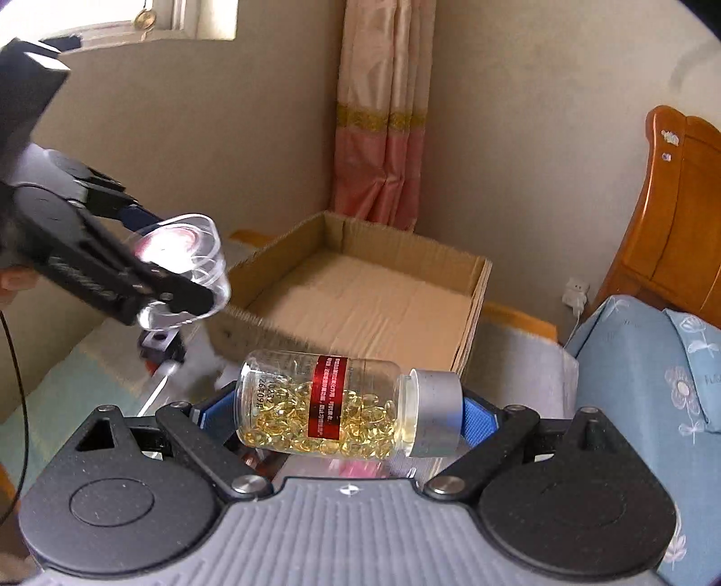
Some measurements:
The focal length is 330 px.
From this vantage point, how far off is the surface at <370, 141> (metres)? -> The depth is 0.756 m.
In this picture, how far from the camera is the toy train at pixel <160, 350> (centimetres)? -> The depth is 28.6 cm.
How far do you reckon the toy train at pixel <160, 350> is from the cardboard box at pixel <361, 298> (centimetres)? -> Just about 24.6 cm.
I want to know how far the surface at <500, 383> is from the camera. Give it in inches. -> 13.7 in from the camera.
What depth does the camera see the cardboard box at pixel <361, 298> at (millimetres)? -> The camera is 424 mm from the cardboard box at pixel <361, 298>.
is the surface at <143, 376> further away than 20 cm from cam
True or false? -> true
